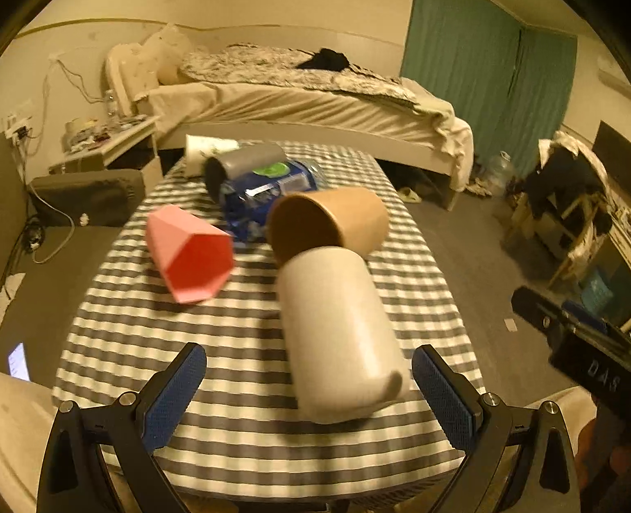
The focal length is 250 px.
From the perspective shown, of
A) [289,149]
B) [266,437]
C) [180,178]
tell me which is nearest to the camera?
[266,437]

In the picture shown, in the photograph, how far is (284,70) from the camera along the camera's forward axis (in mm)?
1142

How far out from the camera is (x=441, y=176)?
1564 mm

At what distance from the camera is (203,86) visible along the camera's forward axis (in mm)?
1003

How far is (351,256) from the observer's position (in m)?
0.170

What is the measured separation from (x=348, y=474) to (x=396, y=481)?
0.117ft

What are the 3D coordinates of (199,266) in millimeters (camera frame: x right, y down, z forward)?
(-99, 8, 201)

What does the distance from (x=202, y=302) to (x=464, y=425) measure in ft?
0.683

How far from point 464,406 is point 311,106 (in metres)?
1.308

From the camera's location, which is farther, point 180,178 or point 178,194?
point 180,178

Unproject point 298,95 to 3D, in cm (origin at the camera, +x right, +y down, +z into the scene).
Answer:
(-7.5, -79.3, 105.9)

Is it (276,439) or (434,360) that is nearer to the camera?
(434,360)

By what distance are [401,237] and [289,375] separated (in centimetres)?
22.3

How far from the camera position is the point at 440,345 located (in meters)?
0.202

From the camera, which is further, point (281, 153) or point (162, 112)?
point (162, 112)

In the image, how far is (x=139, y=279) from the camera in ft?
0.680

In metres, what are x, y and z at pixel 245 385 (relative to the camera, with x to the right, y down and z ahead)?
(-0.050, 0.091, 0.158)

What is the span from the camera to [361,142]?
1.212m

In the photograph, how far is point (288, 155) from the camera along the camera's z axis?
456mm

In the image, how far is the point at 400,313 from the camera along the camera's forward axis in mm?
225

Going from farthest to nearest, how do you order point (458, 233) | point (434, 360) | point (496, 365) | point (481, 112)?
point (481, 112), point (458, 233), point (496, 365), point (434, 360)

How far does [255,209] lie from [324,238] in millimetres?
79

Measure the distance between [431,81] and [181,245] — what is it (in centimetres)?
312.5
